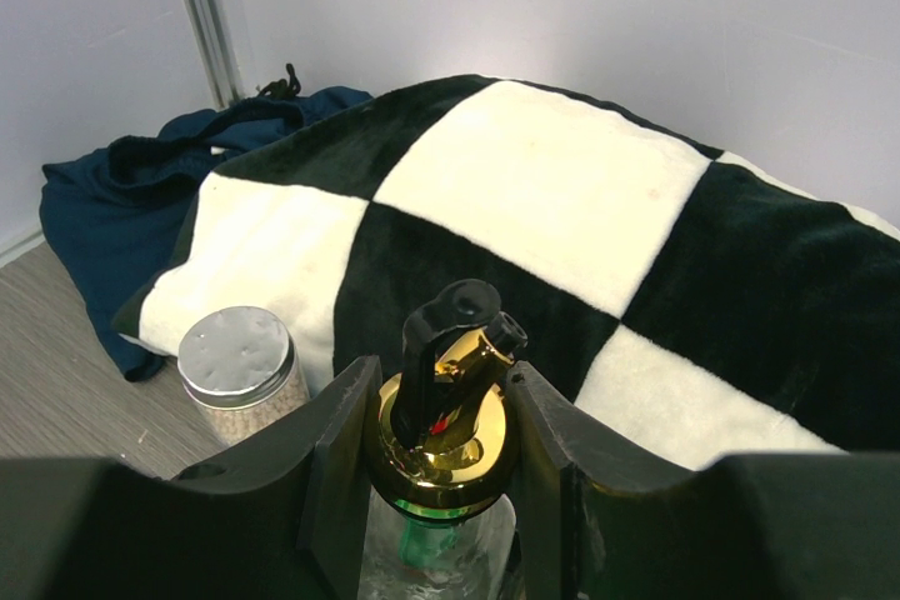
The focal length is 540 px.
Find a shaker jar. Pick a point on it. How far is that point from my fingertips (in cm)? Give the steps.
Where the fingertips would meet: at (440, 372), depth ≈ 14.9 cm
Shaker jar: at (238, 359), depth ≈ 27.5 cm
Ahead = object depth - fingertip depth = 27.5 - 14.9 = 12.6 cm
Right of the fingertips ≈ -10.5 cm
Down from the fingertips ≈ 0.9 cm
Total distance = sqrt(ahead^2 + right^2 + down^2) = sqrt(12.6^2 + (-10.5)^2 + 0.9^2) = 16.4 cm
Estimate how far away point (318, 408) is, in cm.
10.6
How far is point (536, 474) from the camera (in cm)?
9.1
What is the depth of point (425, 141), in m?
0.318
